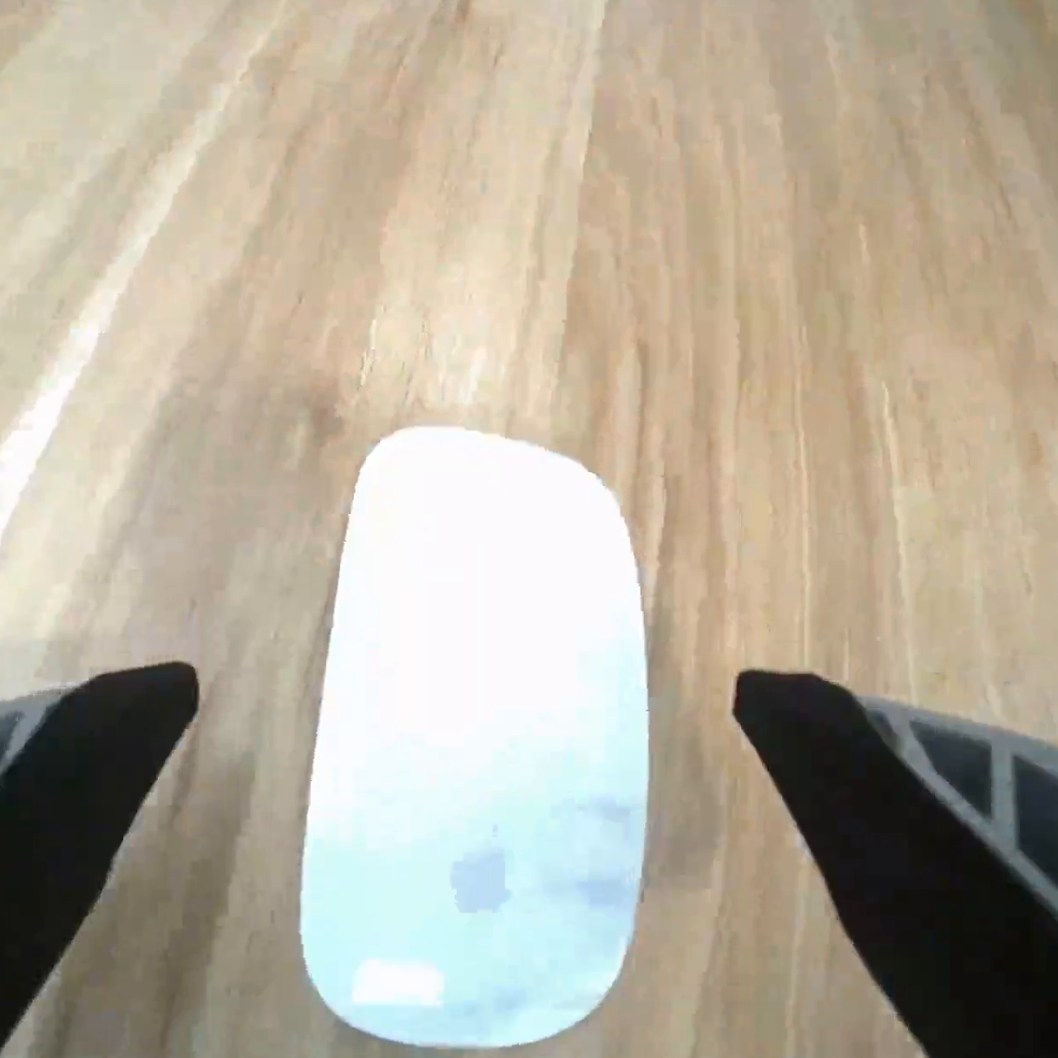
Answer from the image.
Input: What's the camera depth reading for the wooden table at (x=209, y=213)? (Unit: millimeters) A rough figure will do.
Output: It's roughly 201 mm from the lens.
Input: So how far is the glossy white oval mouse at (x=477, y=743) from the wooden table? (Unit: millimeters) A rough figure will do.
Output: ~137 mm
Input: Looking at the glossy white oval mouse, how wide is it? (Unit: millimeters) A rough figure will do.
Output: Maybe 65 mm.
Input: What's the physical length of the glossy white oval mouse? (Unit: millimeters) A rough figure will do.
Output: Probably 118 mm.
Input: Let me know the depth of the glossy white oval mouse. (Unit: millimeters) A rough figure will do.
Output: Depth: 155 mm.
